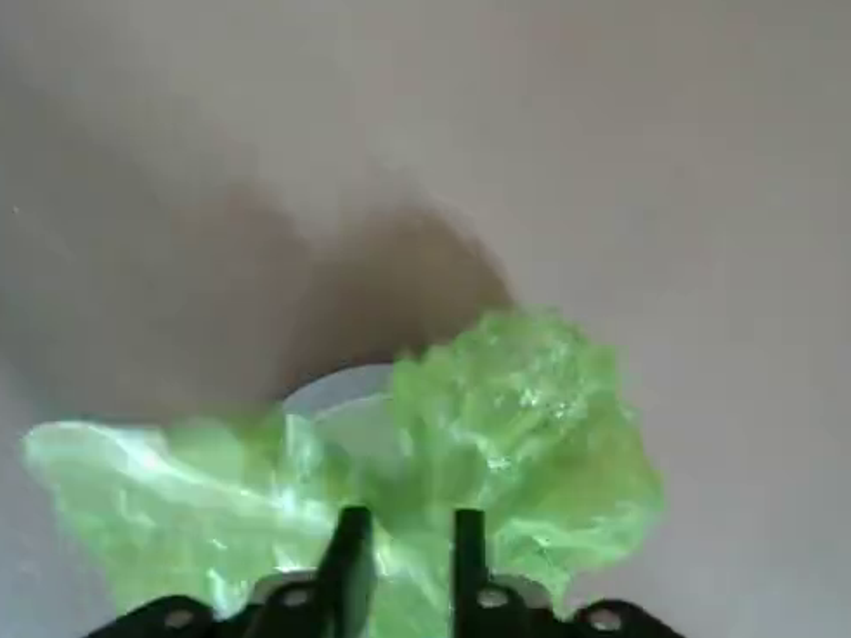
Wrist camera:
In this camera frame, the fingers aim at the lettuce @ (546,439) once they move up.
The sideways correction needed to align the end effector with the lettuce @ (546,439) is 3 cm right.
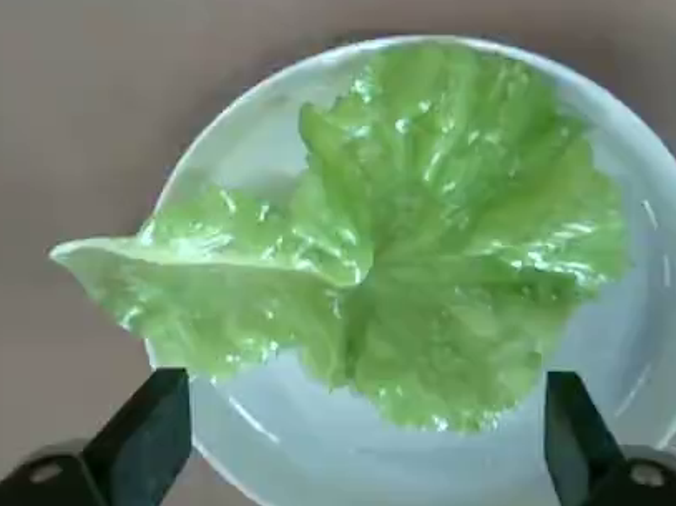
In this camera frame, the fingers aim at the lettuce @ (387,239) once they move up.
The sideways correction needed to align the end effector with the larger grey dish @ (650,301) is 9 cm right.
